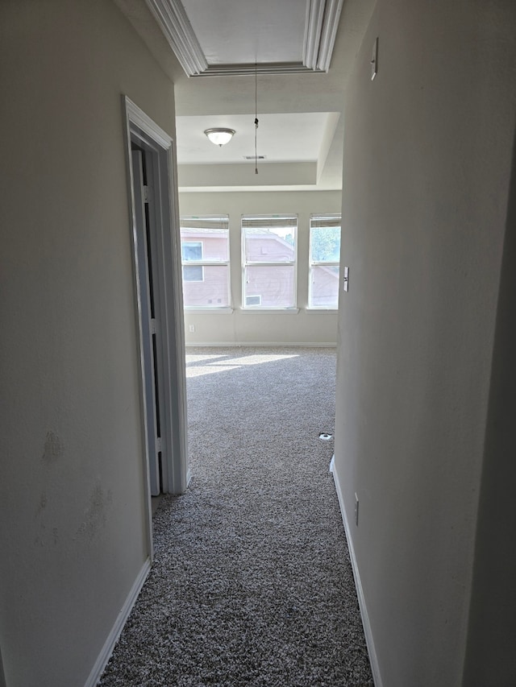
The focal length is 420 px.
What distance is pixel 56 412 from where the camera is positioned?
4.08 feet

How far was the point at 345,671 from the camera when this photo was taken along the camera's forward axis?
5.10ft

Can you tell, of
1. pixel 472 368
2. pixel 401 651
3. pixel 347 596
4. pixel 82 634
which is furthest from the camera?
pixel 347 596

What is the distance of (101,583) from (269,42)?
2.47 meters

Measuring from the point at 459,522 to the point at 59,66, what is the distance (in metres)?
1.57

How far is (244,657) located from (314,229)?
6.12m

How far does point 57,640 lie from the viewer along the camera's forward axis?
4.08 feet

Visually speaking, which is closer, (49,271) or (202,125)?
(49,271)

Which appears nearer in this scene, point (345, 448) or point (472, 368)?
point (472, 368)

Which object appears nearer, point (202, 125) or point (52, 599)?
point (52, 599)

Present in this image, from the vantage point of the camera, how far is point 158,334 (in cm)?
261

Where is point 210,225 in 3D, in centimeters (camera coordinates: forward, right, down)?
(686, -77, -193)

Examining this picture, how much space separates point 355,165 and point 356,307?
0.76 m

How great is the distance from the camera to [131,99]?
6.03 ft

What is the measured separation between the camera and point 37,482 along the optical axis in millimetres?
1144

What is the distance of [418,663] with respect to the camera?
39.9 inches

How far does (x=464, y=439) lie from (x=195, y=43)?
2108 millimetres

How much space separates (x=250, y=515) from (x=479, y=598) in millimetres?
1958

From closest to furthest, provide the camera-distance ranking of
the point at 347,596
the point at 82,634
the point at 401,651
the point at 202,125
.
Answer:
the point at 401,651 < the point at 82,634 < the point at 347,596 < the point at 202,125

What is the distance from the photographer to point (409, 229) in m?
1.18

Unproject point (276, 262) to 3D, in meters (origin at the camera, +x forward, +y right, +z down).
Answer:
(6.96, 0.31, -1.34)

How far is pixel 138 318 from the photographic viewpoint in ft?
6.35

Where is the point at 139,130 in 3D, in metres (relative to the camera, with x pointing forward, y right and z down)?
(2.02, -0.57, -1.03)
